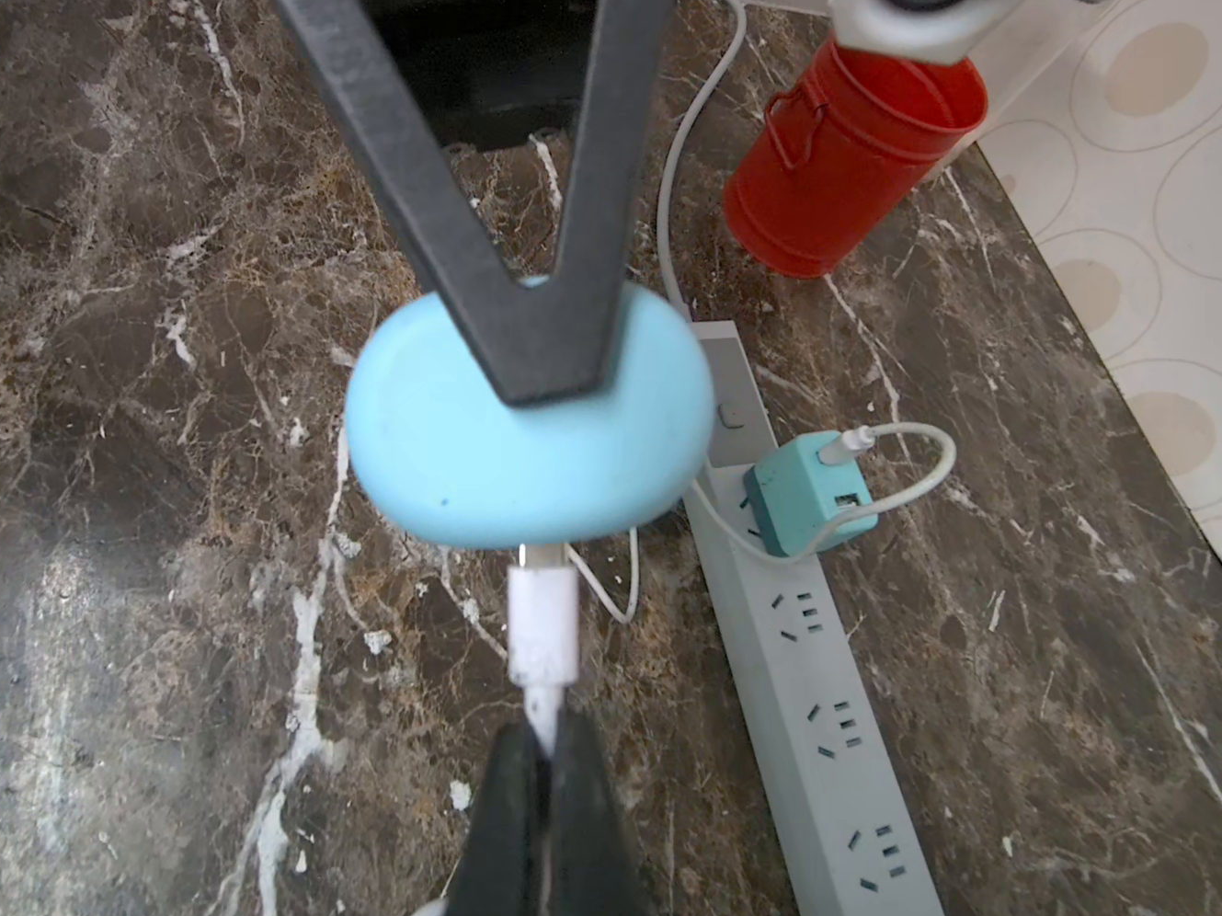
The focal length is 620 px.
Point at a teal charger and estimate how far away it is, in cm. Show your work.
Position in the image: (799, 489)
Edges: (755, 521), (854, 460)
Size in the image = sqrt((854 - 755)^2 + (521 - 460)^2) = 116 px
Physical size: about 4.9 cm
Distance = focal length * physical size / size in the image = 620 * 4.9 / 116 = 26.2 cm
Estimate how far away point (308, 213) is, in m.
0.33
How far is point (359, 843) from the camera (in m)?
0.22
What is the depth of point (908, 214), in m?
0.46
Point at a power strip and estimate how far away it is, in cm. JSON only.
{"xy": [861, 876], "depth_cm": 23.1}
